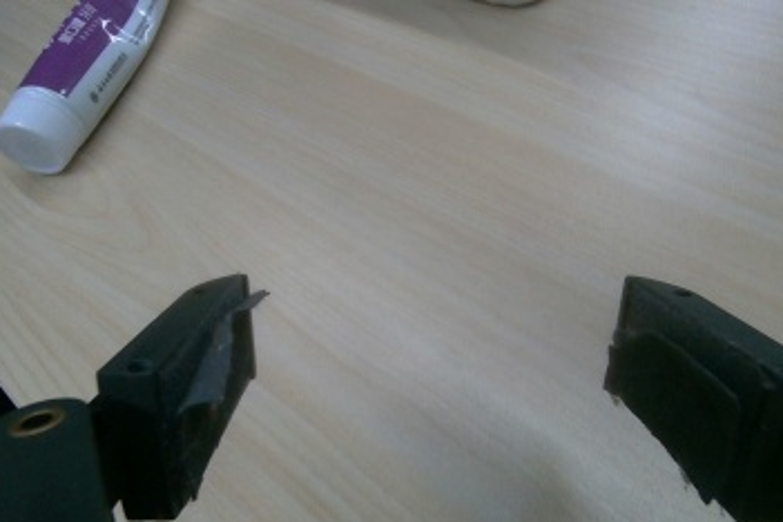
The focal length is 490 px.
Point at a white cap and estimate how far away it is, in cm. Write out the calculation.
Pixel: (41, 132)
Opposite edges: (18, 164), (61, 99)
Size in pixels = sqrt((61 - 18)^2 + (164 - 99)^2) = 78 px
Physical size: about 3.3 cm
Distance from the camera = focal length * physical size / size in pixels = 490 * 3.3 / 78 = 20.7 cm
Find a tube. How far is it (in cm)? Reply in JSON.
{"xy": [90, 59], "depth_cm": 22.0}
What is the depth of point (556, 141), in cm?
19.8
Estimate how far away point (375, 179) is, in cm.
19.5
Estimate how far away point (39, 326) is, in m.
0.169
